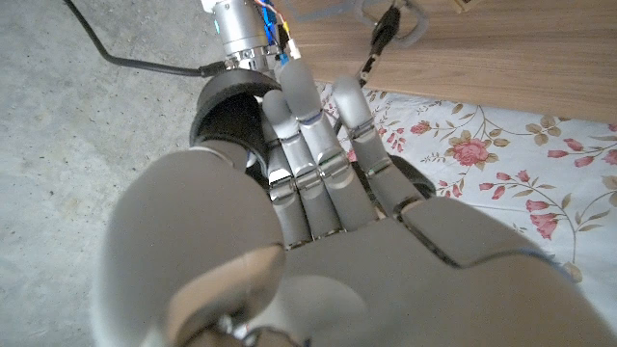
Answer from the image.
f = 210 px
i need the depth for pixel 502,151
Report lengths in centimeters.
About 40.6 cm.
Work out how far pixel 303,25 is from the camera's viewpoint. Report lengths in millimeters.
About 582 mm.
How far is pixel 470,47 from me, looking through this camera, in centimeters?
About 34.9 cm.
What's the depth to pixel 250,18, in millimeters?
About 257 mm.
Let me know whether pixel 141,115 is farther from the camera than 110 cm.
Nope.
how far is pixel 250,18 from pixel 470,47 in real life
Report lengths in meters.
About 0.349 m.
